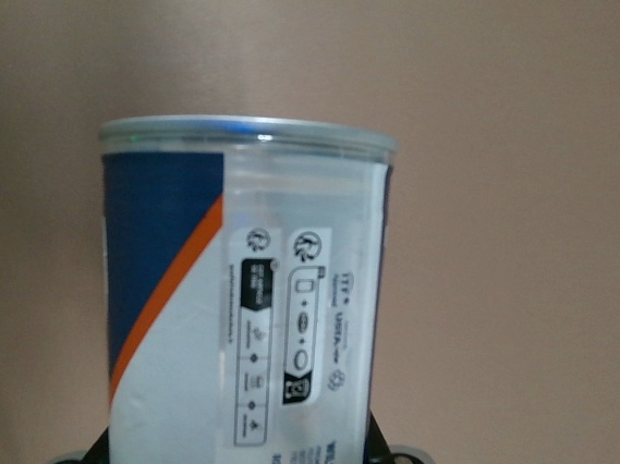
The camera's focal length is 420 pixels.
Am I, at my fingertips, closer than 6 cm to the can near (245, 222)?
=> No.
